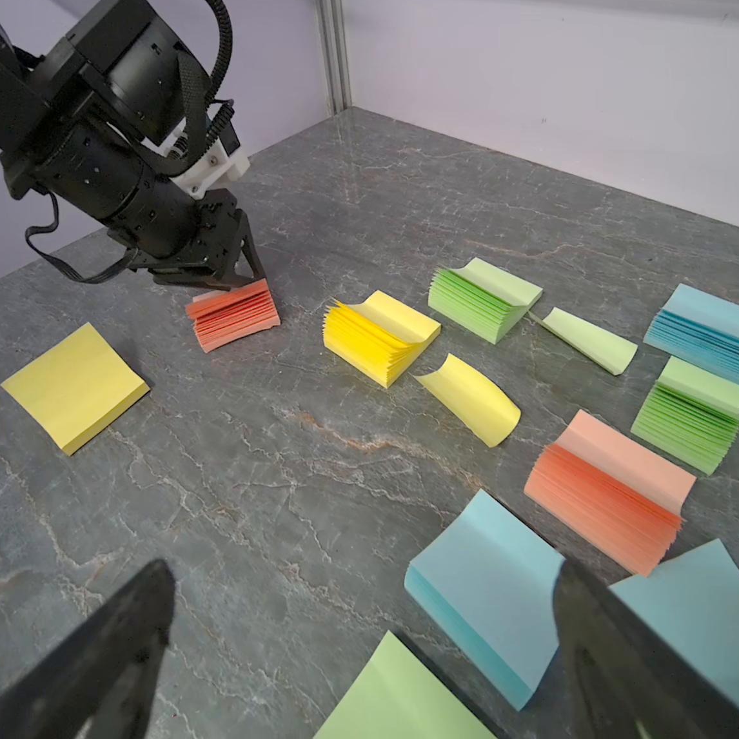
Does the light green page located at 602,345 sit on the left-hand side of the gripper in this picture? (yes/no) no
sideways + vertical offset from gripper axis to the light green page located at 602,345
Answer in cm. 20.2 right; 7.8 down
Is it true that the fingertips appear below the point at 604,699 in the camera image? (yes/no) no
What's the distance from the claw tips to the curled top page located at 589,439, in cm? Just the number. 26.7
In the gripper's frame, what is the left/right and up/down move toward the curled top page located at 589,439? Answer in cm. 16.1 right; 10.6 down
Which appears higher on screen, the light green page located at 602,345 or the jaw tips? the light green page located at 602,345
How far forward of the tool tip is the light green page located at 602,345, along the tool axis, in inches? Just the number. 10.4
